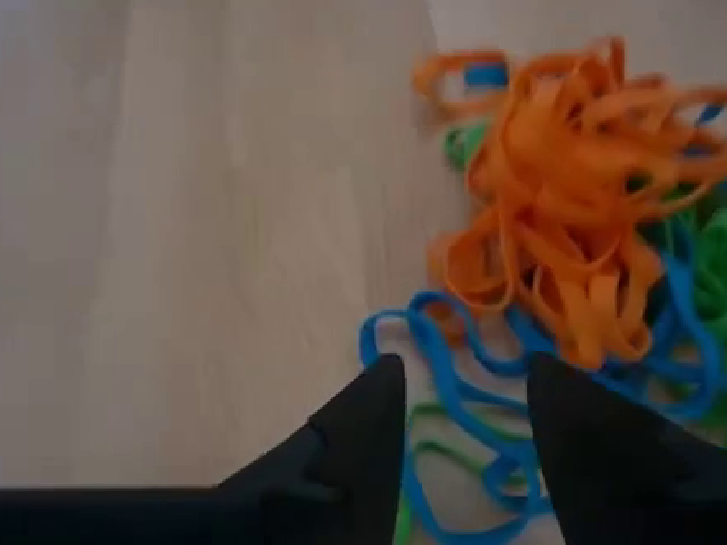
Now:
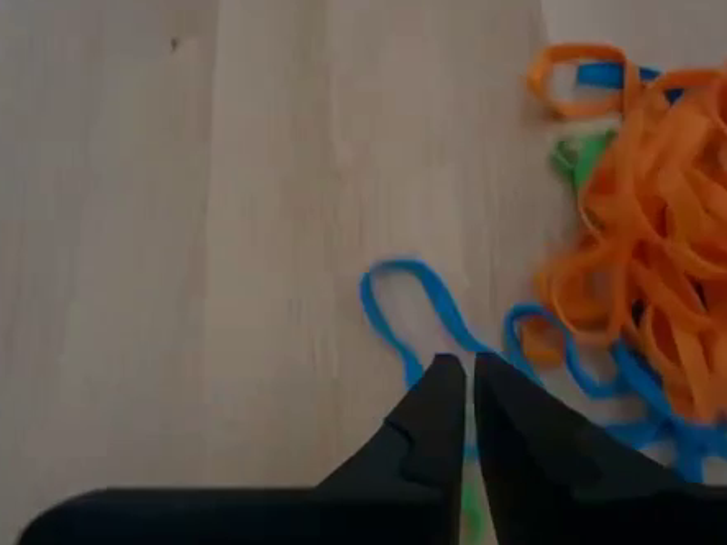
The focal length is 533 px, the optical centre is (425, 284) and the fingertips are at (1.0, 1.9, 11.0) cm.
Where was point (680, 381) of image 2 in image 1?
[565, 331]
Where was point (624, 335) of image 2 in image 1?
[519, 303]
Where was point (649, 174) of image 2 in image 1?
[516, 137]
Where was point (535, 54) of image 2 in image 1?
[424, 60]
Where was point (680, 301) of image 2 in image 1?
[563, 255]
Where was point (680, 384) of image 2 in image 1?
[565, 334]
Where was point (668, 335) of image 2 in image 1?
[554, 289]
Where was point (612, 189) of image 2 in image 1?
[485, 157]
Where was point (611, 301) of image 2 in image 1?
[503, 270]
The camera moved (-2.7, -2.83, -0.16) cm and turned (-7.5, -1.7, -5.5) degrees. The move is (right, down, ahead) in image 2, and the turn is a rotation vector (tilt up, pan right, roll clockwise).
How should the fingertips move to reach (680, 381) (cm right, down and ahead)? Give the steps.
In image 1: (565, 331)
Lens distortion: small
Without the rotation = (565, 331) rotated by (7.5, 1.7, 5.5) degrees = (580, 275)
Parallax in y = 275 - 381 = -106 px
Pixels from centre = 275 - 284 = -9 px
Depth = (focal length × move down - pixels from centre × move ahead) / parallax = (533 × (-2.83) - (-9) × (-0.16)) / (-106) = (-1508.39 - 1.44) / (-106) = -1509.83 / (-106) = 14.2 cm
Right of the camera = (x - centre x) × depth / focal length = (680 - 425) × 14.2 / 533 = 6.8 cm
Down from the camera = (y - centre y) × depth / focal length = (381 - 284) × 14.2 / 533 = 2.6 cm
From the fingertips = (right, down, depth) - fingertips = (6.8, 2.6, 14.2) - (1.0, 1.9, 11.0) = (5.8, 0.7, 3.2) cm
Between the fingers? no
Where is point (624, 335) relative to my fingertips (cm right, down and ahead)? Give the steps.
In image 1: (519, 303)
Lens distortion: small
Without the rotation = (519, 303) rotated by (7.5, 1.7, 5.5) degrees = (537, 243)
Parallax in y = 243 - 335 = -92 px
Pixels from centre = 243 - 284 = -41 px
Depth = (focal length × move down - pixels from centre × move ahead) / parallax = (533 × (-2.83) - (-41) × (-0.16)) / (-92) = (-1508.39 - 6.56) / (-92) = -1514.95 / (-92) = 16.5 cm
Right of the camera = (x - centre x) × depth / focal length = (624 - 425) × 16.5 / 533 = 6.2 cm
Down from the camera = (y - centre y) × depth / focal length = (335 - 284) × 16.5 / 533 = 1.6 cm
From the fingertips = (right, down, depth) - fingertips = (6.2, 1.6, 16.5) - (1.0, 1.9, 11.0) = (5.2, -0.3, 5.5) cm
Between the fingers? no
